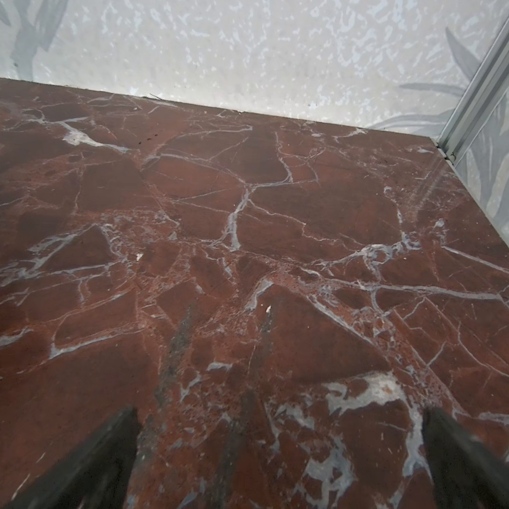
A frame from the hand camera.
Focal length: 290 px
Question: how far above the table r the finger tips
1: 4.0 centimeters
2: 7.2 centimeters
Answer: 2

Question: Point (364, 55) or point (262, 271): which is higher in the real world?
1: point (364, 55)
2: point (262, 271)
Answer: 1

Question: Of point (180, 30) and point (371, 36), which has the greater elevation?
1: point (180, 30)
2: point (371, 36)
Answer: 2

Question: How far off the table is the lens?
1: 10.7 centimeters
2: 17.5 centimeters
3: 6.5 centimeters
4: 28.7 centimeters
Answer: 2

